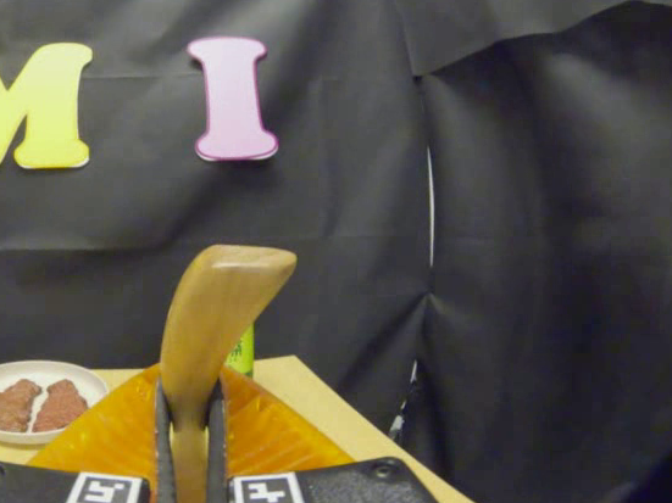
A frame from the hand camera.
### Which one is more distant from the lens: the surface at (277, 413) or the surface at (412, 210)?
surface at (412, 210)

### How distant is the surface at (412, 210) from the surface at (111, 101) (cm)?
69.0

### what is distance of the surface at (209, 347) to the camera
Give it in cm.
10.4

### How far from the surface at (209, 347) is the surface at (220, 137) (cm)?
66.7

